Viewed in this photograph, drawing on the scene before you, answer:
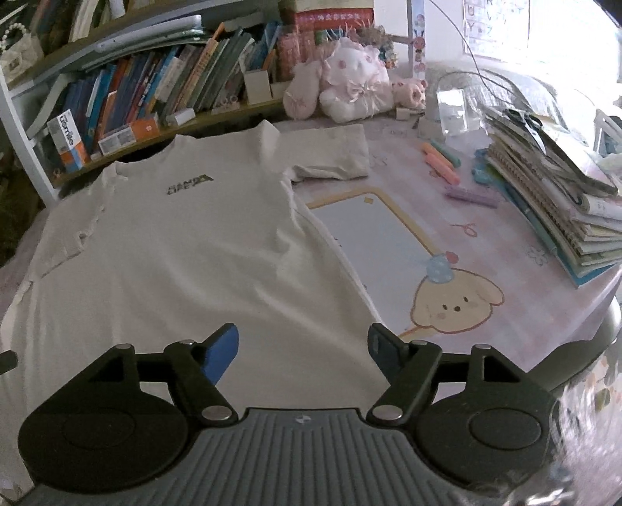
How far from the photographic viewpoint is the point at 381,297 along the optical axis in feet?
0.829

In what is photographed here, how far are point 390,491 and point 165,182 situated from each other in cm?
49.9

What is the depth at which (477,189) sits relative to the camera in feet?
1.142

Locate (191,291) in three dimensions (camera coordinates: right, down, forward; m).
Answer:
(-0.109, 0.032, 0.273)

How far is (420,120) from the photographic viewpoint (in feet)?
1.523

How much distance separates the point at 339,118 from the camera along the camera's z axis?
0.504 m

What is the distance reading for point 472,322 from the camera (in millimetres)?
222

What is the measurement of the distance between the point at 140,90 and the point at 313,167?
45.0 cm

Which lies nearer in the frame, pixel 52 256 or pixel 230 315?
pixel 230 315

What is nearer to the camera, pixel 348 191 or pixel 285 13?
pixel 348 191

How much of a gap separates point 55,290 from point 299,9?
0.698 meters

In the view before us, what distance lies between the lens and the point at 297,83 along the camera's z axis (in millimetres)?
510

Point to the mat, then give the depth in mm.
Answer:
(447, 273), 262 mm

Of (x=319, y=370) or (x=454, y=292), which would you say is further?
(x=454, y=292)

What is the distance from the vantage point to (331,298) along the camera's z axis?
0.824ft

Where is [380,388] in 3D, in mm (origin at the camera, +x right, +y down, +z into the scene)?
(59, 96, 196)

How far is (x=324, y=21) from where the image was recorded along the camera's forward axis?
49.9 cm

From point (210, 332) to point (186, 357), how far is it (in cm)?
16.7
